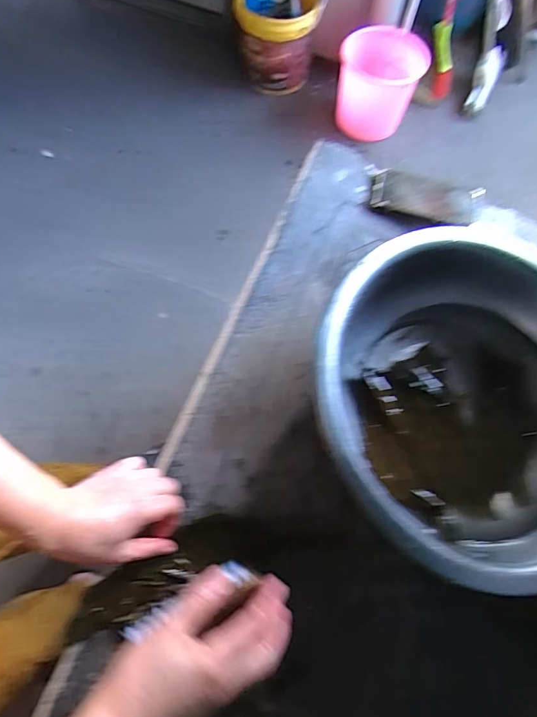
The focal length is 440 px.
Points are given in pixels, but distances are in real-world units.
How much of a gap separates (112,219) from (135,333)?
24.12 inches

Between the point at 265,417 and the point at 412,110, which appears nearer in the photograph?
the point at 265,417

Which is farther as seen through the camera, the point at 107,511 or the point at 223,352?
the point at 223,352

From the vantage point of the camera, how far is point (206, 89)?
6.381 ft

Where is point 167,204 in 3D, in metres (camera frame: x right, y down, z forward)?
(-0.388, -0.595, 1.713)

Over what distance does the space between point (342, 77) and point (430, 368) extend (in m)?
1.448

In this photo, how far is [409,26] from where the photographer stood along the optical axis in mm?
1816

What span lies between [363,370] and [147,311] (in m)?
0.966

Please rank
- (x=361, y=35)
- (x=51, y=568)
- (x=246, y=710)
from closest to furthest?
(x=246, y=710) < (x=51, y=568) < (x=361, y=35)

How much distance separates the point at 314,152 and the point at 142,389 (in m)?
0.840

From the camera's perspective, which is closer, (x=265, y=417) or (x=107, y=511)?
(x=107, y=511)

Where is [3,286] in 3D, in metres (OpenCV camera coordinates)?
(-0.854, -0.231, 1.442)

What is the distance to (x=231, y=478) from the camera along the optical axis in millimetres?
497

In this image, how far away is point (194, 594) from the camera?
367 millimetres

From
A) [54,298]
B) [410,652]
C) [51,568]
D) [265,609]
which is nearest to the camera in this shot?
[265,609]

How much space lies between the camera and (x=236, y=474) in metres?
0.500

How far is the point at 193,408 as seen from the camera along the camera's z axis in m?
0.516

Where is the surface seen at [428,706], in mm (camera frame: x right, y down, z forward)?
(166, 361, 463)

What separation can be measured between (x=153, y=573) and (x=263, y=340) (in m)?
0.283

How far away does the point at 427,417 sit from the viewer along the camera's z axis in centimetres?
54.5

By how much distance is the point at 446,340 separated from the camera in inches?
22.84

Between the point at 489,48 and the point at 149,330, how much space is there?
1790mm

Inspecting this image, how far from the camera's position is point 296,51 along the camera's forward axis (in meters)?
1.745
